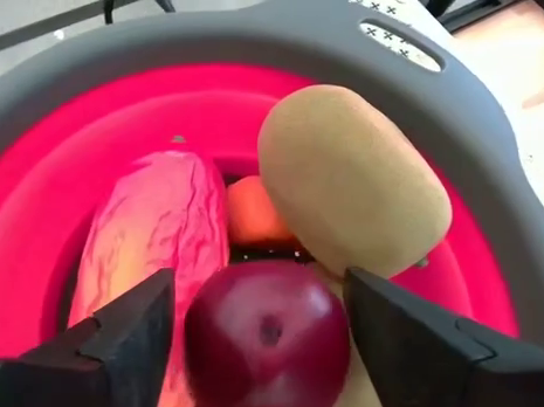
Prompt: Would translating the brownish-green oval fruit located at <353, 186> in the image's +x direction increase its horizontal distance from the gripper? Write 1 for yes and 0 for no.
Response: 1

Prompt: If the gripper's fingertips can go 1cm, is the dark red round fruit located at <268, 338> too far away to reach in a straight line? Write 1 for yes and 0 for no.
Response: 1

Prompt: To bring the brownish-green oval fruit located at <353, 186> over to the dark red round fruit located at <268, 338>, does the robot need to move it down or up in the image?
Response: down

